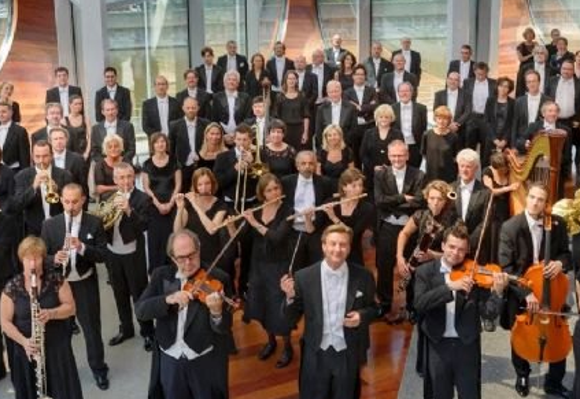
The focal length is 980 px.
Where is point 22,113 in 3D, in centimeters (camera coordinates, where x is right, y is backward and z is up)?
(-461, -1687, 149)

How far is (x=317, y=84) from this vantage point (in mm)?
12473

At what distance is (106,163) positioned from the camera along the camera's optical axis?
315 inches

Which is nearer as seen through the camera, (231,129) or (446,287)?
(446,287)

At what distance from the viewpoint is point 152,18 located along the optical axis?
12967mm

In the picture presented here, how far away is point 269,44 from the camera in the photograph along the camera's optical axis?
64.6ft

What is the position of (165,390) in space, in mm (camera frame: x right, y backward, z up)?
(-706, -5514, -1079)

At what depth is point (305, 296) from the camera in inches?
208

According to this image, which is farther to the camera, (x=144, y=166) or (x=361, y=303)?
(x=144, y=166)

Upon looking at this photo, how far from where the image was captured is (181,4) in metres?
13.6

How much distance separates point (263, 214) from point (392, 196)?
3.32 ft

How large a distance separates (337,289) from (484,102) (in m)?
6.41

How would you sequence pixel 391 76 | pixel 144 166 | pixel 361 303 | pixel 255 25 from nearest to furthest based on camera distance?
pixel 361 303 < pixel 144 166 < pixel 391 76 < pixel 255 25

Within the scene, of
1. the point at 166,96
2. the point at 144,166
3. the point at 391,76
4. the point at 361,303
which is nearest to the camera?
the point at 361,303

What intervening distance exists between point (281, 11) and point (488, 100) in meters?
10.1

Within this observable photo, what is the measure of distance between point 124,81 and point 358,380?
26.7 feet

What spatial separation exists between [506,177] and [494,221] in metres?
0.38

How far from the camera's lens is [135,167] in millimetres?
8000

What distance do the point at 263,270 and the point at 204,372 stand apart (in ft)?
5.69

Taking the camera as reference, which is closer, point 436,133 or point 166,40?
point 436,133

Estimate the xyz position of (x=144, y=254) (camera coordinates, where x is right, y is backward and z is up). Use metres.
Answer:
(-1.09, -7.35, -0.41)

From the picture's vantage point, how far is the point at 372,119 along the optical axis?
11.4 m

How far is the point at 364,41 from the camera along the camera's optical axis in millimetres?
17214
